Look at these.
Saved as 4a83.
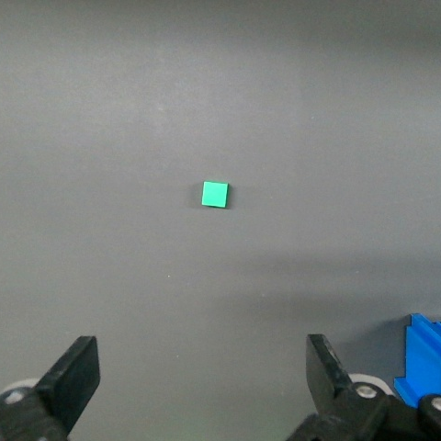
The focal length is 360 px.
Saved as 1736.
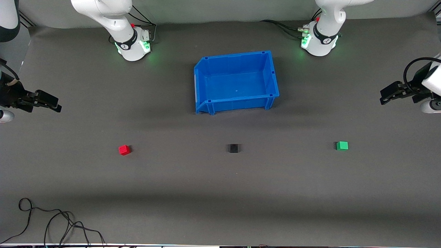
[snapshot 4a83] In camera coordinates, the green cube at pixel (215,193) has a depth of 21.6 inches.
